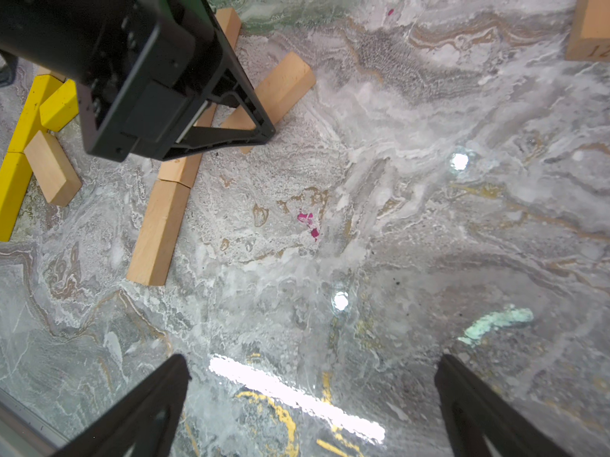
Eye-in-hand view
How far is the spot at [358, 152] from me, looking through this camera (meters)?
0.172 meters.
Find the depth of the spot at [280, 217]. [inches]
7.1 inches.
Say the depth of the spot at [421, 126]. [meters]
0.161 meters.
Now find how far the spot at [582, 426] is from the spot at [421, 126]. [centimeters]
15.8 centimeters.
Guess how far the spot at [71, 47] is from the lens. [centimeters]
9.8 centimeters.
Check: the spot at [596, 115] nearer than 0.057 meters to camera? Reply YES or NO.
NO.
